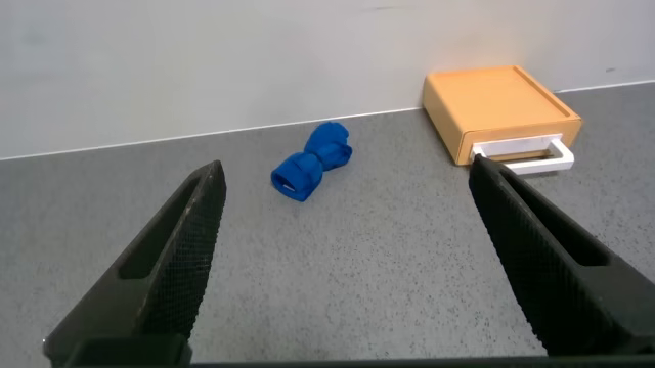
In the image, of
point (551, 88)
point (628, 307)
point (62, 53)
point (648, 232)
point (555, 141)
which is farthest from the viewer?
point (551, 88)

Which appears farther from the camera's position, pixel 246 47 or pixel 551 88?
pixel 551 88

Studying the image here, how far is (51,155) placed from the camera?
0.735m

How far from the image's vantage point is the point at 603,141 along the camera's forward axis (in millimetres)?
597

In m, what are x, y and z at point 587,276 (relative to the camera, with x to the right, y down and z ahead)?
(0.057, 0.020, 0.069)

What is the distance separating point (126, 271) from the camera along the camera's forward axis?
0.074 metres

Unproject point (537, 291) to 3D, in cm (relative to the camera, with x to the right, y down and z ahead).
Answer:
(5.4, 2.7, 8.2)

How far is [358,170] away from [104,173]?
0.515 metres

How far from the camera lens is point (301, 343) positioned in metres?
0.392

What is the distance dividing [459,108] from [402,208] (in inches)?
8.56

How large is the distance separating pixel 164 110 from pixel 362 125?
419 millimetres

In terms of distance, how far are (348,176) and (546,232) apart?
516mm

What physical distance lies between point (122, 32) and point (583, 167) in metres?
0.838

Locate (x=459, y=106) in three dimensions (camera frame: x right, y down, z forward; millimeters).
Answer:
(249, -138, 596)

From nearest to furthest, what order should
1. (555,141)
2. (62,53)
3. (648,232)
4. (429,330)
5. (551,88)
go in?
(429,330), (648,232), (555,141), (62,53), (551,88)

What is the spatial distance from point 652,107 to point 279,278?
2.615ft

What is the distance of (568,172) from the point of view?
550 mm

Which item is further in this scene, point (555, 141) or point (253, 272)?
point (555, 141)

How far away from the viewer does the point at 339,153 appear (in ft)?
1.967

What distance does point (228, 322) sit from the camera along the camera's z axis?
16.51 inches

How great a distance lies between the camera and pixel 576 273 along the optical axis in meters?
0.070

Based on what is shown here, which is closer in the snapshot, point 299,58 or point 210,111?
point 299,58

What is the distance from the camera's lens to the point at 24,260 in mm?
523
